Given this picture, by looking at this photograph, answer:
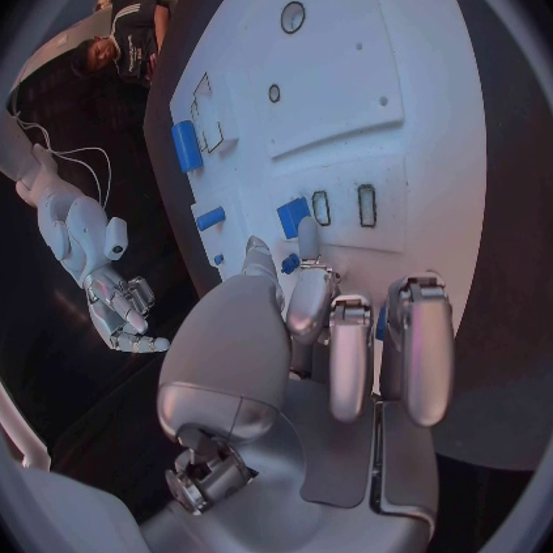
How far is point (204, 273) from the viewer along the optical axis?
425mm

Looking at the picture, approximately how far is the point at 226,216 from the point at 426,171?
0.210m

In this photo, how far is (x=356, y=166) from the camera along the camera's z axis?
100 mm

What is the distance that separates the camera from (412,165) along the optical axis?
8.0cm

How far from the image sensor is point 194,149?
0.675 feet

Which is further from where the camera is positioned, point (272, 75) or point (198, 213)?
point (198, 213)

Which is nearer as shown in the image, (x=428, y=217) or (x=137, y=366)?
(x=428, y=217)

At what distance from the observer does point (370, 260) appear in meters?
0.128

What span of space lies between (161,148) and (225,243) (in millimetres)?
296

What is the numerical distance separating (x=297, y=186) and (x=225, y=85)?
0.121 m

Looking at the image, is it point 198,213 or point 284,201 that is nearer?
point 284,201

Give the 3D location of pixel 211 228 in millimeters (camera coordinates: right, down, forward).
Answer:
(-101, -60, 261)

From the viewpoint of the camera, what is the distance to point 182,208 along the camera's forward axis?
36.3 cm

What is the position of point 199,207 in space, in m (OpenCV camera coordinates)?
(-0.124, -0.089, 0.264)

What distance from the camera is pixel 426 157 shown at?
7.2 centimetres

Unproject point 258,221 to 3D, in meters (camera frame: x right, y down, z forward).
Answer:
(-0.021, -0.050, 0.199)

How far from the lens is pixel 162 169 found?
0.365 m

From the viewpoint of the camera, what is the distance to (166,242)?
78.3 centimetres

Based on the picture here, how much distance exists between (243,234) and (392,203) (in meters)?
0.171

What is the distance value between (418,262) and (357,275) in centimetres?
5.2

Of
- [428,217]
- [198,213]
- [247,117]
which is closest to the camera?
[428,217]

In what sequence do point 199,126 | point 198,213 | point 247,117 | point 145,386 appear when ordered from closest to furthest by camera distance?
point 247,117, point 199,126, point 198,213, point 145,386
